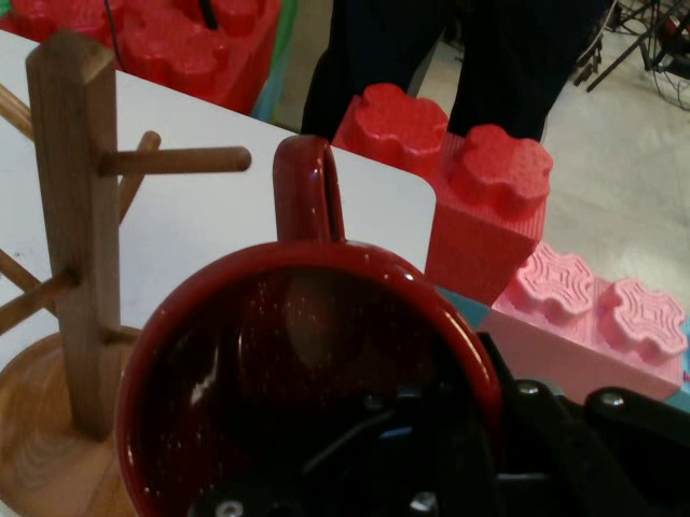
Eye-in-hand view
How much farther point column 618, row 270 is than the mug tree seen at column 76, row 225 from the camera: 52.1 inches.
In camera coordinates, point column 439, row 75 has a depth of 77.7 inches.
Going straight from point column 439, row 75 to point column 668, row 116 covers 31.2 inches.
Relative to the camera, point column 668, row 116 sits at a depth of 84.4 inches.
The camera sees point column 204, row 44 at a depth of 33.9 inches.
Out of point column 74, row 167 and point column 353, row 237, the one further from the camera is point column 353, row 237.
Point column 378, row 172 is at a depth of 28.6 inches.
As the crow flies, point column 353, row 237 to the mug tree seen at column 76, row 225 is 15.7 inches.
